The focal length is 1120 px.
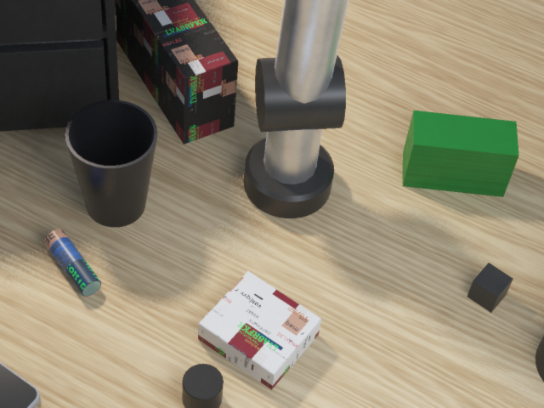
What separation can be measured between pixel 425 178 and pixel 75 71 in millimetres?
366

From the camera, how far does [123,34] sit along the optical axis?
47.84 inches

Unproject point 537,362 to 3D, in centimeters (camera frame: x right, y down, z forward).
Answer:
(24.4, 14.6, 102.3)

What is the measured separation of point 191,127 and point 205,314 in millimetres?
213

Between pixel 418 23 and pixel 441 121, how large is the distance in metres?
0.226

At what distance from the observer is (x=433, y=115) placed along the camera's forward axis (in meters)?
1.123

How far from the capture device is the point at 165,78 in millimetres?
1139

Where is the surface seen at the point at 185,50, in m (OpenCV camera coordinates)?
(-0.085, -0.152, 1.108)

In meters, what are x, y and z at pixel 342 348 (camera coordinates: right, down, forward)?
(0.065, 0.133, 1.024)

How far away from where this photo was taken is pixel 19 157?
113.6cm

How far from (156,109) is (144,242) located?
0.176 metres

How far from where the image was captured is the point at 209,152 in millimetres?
1158

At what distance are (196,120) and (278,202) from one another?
0.129m

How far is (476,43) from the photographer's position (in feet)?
4.230

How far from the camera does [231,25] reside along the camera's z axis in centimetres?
127.7

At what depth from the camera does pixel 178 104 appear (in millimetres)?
1131

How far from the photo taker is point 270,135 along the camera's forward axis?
1060 mm

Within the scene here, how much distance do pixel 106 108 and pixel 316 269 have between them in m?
0.252
